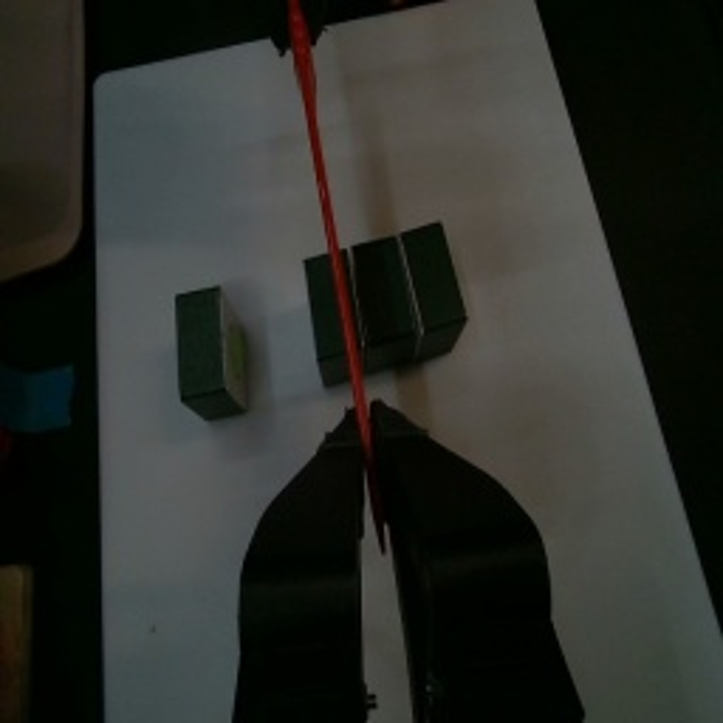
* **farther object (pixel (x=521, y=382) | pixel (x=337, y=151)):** Pixel (x=337, y=151).
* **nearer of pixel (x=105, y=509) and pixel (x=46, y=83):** Pixel (x=105, y=509).
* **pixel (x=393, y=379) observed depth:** 19.8cm.
